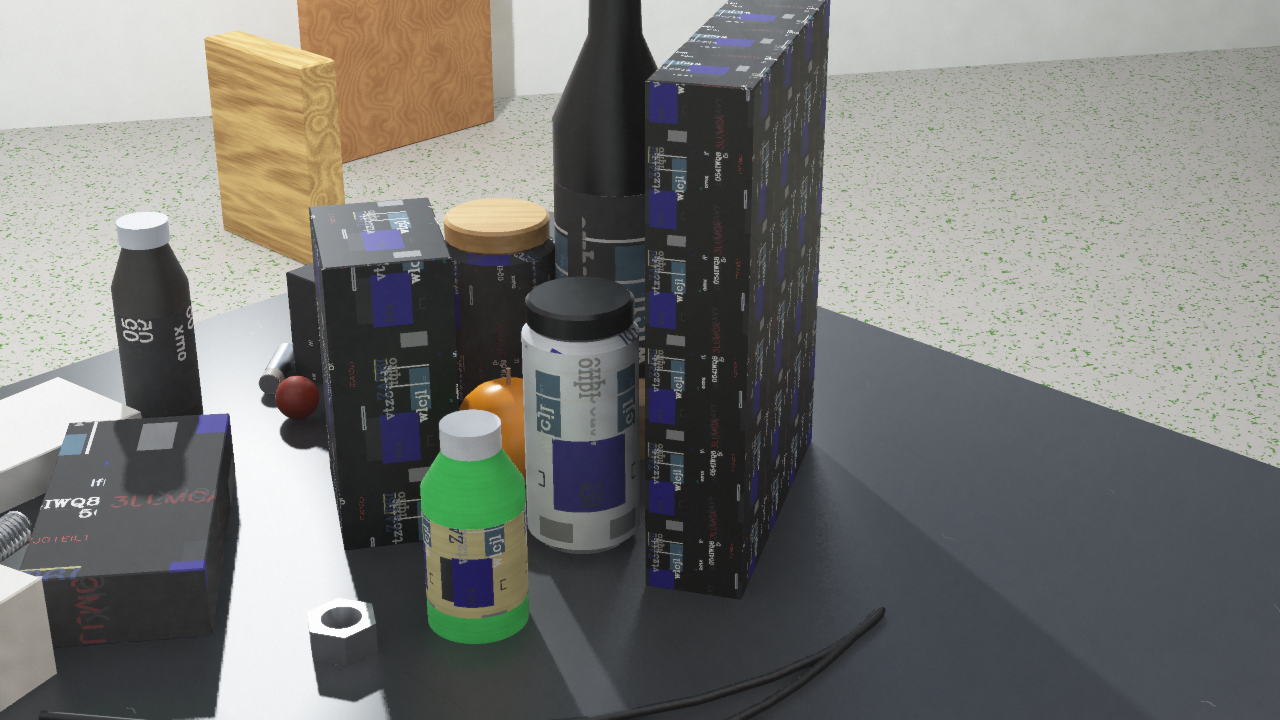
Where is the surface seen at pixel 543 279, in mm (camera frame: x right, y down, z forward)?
(-59, -49, 1113)

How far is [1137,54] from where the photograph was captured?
4873mm

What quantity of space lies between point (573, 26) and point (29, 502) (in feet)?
11.74

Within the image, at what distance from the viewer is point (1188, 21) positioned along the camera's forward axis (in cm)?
486.7

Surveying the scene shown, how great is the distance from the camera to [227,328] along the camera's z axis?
49.72 inches

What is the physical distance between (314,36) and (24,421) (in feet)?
9.60

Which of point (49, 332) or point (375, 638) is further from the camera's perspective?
point (49, 332)

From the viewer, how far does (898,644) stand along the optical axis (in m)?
0.91

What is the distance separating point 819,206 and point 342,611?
13.91 inches

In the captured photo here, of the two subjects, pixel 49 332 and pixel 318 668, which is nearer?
pixel 318 668

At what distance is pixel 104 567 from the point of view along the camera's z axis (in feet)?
2.94

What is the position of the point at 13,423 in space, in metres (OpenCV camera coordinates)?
(-0.370, 0.038, 1.072)

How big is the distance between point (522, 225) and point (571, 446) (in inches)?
7.80

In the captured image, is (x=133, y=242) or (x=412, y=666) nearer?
(x=412, y=666)

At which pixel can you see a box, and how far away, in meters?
(383,359), 0.947 meters

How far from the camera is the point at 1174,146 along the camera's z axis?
13.633ft

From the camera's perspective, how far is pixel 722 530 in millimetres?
928

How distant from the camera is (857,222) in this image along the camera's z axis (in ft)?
12.16
